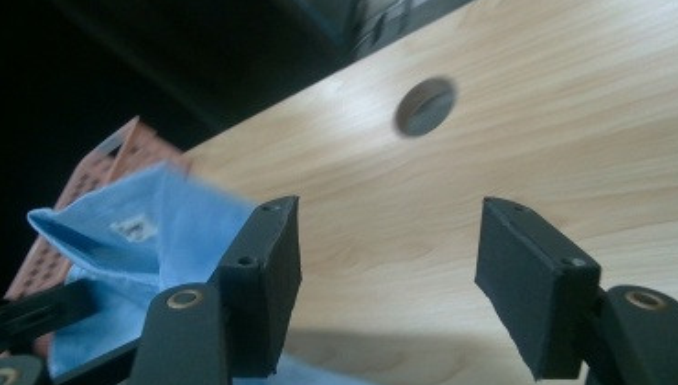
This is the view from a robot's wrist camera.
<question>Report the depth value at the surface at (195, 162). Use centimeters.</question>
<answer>approximately 52.1 cm</answer>
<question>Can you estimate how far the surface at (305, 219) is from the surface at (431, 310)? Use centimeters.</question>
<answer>approximately 13.6 cm</answer>
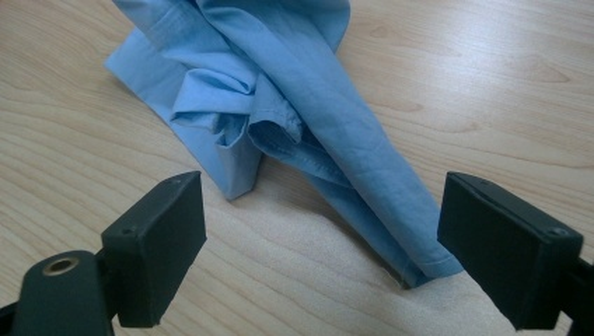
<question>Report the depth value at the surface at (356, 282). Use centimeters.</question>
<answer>approximately 14.2 cm</answer>
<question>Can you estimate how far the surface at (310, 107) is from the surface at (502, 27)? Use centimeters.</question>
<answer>approximately 18.4 cm</answer>
